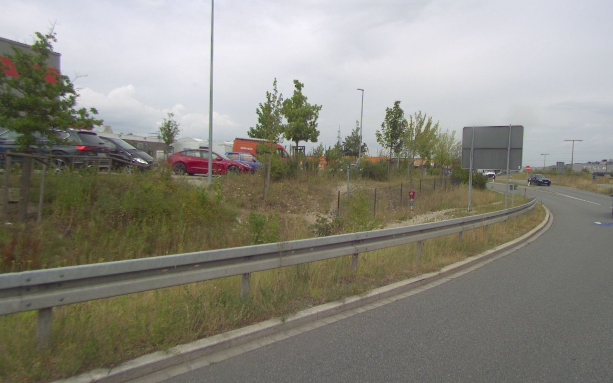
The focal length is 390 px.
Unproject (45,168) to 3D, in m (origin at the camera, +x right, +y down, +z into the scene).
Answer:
(-7.62, -0.64, 11.64)

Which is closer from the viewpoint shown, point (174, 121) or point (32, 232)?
point (32, 232)

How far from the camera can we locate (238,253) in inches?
515

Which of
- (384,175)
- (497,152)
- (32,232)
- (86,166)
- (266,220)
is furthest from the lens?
(384,175)

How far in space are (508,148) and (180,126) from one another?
27690 mm

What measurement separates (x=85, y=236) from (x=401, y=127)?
25114 millimetres

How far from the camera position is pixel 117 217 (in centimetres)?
1160

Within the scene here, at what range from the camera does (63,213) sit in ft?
35.4

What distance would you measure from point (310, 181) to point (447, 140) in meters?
18.7

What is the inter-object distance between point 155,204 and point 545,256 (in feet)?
36.2

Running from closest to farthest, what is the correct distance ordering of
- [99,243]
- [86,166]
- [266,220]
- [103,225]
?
[99,243] → [103,225] → [86,166] → [266,220]

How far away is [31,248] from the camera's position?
8.60 meters

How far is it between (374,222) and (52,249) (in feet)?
28.2

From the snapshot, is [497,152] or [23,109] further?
[497,152]

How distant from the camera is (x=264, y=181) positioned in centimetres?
1645

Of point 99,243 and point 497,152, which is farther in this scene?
point 497,152

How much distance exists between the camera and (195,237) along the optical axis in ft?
42.7

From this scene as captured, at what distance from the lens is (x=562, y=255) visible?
808 cm

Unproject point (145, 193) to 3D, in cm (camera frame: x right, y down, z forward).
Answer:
(-535, 5, 1317)

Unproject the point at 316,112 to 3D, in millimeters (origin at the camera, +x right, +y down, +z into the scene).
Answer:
(537, -4116, 20895)

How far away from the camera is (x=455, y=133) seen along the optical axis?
3207cm

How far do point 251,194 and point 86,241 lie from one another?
7200 millimetres

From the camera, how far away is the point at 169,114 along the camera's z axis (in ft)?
115
